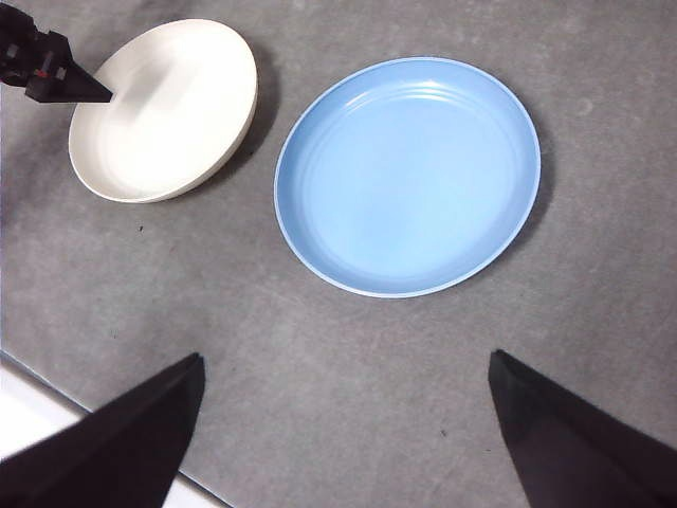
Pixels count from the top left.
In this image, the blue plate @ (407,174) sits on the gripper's right.
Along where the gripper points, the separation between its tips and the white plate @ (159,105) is 39.5 cm.
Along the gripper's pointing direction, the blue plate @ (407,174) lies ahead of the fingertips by 27.1 cm.
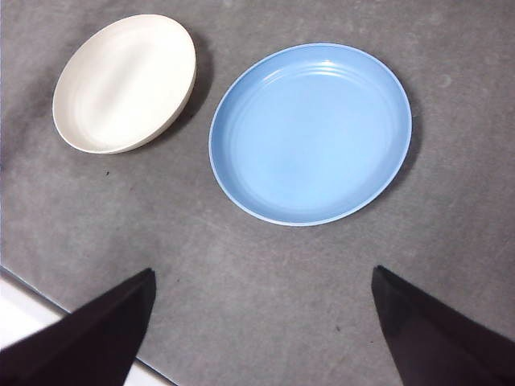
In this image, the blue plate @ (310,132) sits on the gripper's right.
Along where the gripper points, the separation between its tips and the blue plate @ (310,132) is 27.0 cm.
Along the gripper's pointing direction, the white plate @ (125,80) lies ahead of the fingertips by 39.1 cm.
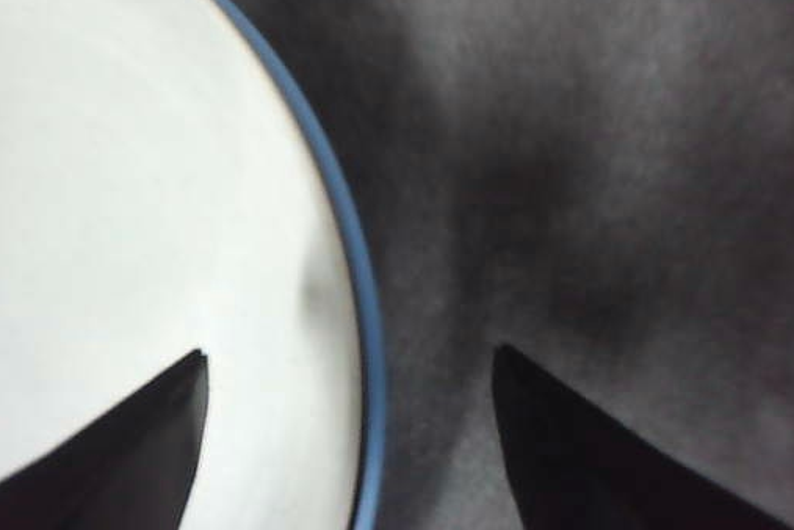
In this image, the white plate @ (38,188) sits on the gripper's left.
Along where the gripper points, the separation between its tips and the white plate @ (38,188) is 5.2 cm.
